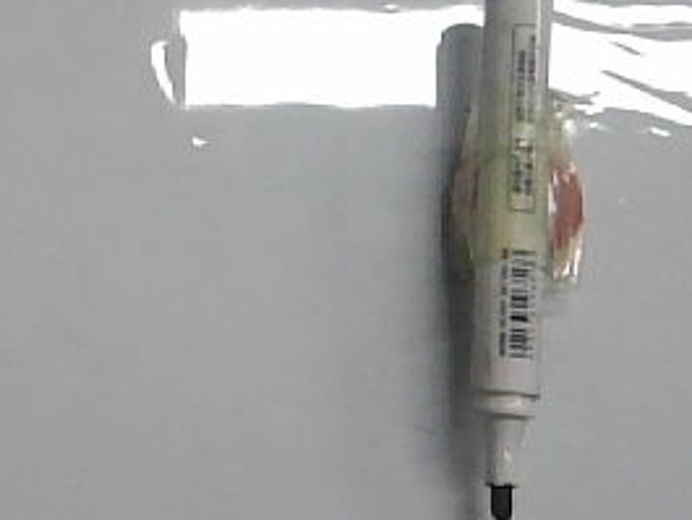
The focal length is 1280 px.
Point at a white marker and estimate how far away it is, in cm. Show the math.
Pixel: (513, 105)
Opposite edges: (472, 217), (548, 218)
Apparent size = √((548 - 472)² + (218 - 217)²) = 76 px
Physical size ≈ 1.6 cm
Depth = focal length × physical size / apparent size = 1280 × 1.6 / 76 = 26.9 cm
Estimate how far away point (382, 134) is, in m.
0.317
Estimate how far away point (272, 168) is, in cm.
31.2
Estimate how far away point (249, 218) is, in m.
0.308
